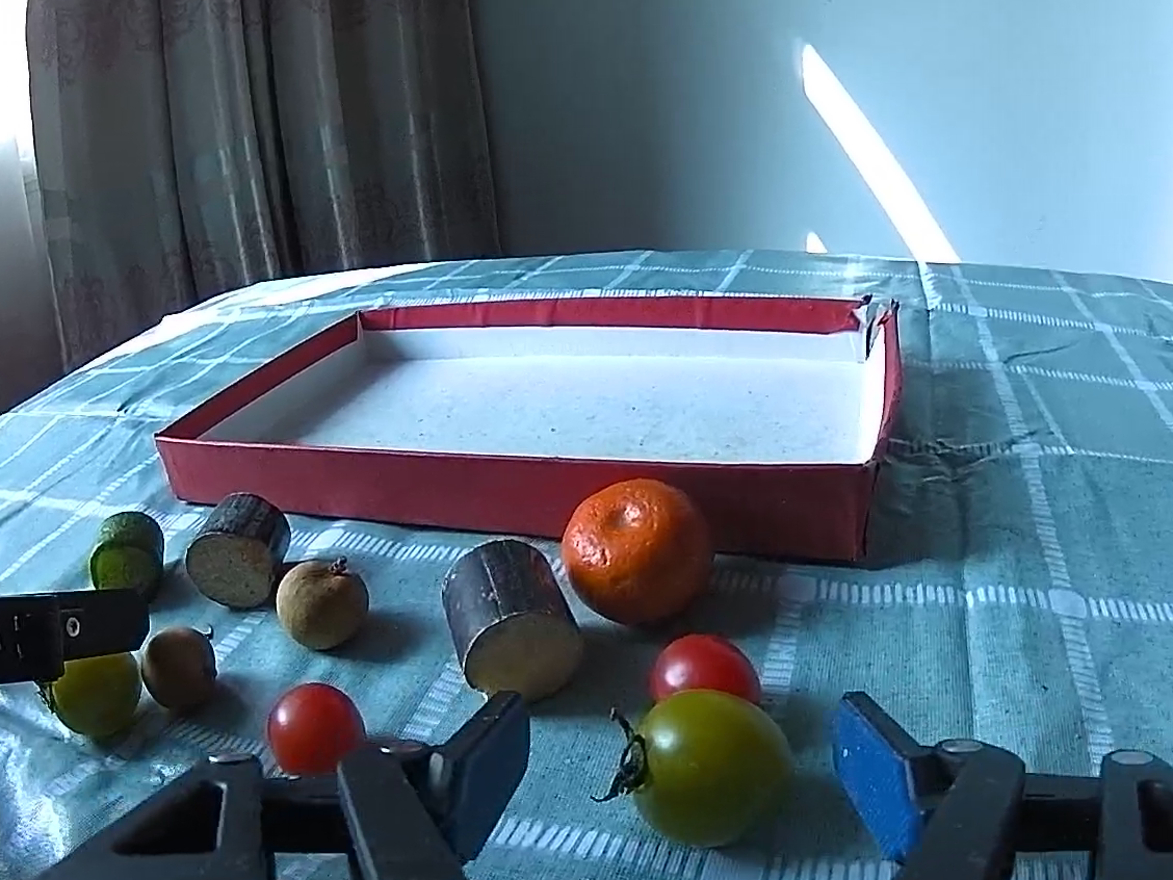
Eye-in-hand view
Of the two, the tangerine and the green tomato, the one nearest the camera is the green tomato.
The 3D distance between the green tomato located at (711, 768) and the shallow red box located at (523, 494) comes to 5.4 inches.
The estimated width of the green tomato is 1.4 inches.
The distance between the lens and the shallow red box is 10.3 inches.
